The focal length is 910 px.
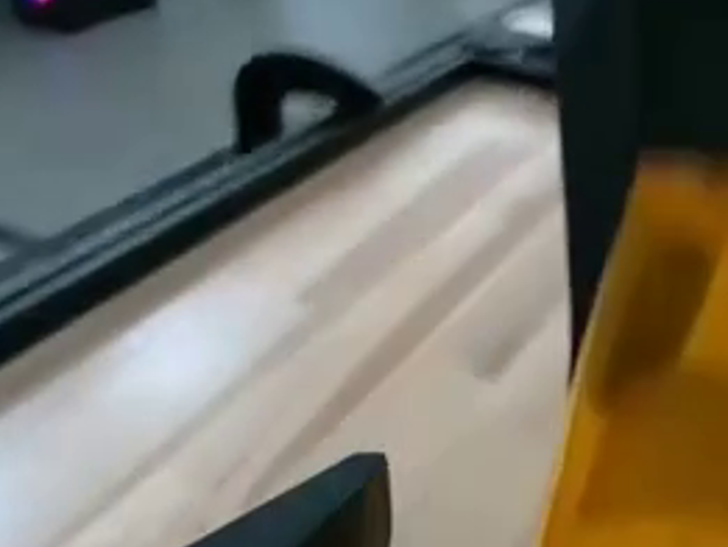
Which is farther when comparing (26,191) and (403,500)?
(26,191)

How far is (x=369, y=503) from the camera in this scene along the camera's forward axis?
9.6 centimetres

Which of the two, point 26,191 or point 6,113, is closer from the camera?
point 26,191

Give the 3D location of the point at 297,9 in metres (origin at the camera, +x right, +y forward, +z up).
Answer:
(-0.229, 3.695, 1.002)

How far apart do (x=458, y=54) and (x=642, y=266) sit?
2.171ft

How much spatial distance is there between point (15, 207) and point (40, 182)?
136 mm

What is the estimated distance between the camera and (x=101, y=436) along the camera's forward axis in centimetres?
37.5

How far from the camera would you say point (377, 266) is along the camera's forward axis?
0.48 metres

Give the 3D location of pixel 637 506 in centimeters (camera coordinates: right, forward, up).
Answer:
(2.6, 8.1, -2.2)

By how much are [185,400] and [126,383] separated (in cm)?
2.7

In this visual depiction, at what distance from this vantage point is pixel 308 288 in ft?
1.52

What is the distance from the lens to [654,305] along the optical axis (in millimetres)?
79

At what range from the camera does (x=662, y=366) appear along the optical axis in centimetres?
7.9

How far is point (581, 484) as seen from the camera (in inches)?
3.35

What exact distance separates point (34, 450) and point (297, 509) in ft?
1.00

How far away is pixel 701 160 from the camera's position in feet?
0.31

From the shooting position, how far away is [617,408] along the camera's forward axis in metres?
0.08

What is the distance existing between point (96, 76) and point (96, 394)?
283.8 cm

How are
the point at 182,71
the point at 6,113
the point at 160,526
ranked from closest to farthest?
1. the point at 160,526
2. the point at 6,113
3. the point at 182,71

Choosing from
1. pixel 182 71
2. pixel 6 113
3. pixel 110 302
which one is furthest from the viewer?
pixel 182 71

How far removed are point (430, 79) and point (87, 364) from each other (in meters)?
0.35

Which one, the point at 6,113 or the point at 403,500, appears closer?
the point at 403,500

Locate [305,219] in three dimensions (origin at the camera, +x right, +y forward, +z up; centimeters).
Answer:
(-2.9, 52.3, 2.9)
